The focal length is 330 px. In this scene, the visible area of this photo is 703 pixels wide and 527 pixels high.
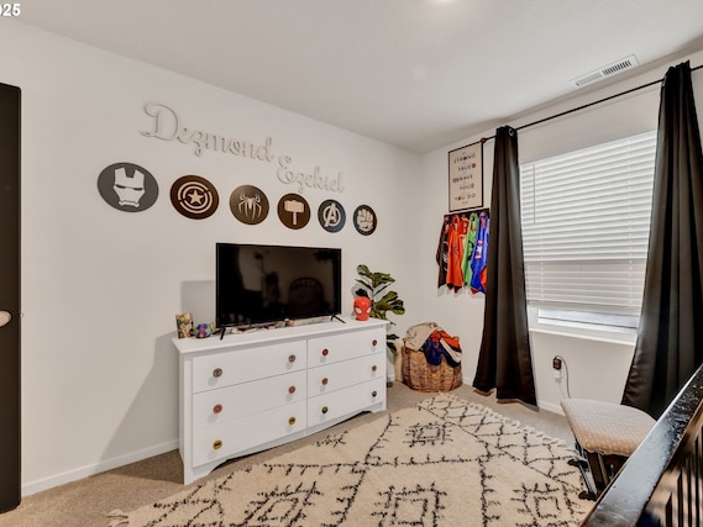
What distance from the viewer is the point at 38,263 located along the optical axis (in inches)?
71.2

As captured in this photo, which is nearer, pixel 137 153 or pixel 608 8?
pixel 608 8

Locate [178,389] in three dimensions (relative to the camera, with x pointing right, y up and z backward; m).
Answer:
(-1.13, -0.82, -2.20)

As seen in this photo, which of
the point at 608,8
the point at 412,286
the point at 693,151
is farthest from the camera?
the point at 412,286

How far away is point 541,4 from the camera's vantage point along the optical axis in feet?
5.19

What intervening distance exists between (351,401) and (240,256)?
1.34 m

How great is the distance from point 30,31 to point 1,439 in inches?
82.0

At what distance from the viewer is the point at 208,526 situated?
152 centimetres

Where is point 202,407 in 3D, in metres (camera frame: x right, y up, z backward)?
(-0.83, -0.81, -1.88)

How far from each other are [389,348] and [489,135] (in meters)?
2.23

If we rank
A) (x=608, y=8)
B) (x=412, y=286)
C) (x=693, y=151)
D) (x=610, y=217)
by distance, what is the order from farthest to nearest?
(x=412, y=286) > (x=610, y=217) > (x=693, y=151) > (x=608, y=8)

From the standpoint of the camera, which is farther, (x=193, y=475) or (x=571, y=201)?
(x=571, y=201)

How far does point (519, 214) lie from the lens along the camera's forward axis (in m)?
2.80

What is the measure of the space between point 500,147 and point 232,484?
312 centimetres

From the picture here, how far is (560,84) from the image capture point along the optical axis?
229cm

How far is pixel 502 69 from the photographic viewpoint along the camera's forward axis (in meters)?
2.12

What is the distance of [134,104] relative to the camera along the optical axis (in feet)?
6.85

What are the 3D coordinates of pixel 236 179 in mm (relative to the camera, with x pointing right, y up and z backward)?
(-839, 616, -2464)

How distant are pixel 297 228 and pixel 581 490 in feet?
7.99

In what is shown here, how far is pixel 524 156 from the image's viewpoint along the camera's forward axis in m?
2.82

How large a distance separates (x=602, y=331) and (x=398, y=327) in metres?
1.75

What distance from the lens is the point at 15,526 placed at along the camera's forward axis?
1.56 meters
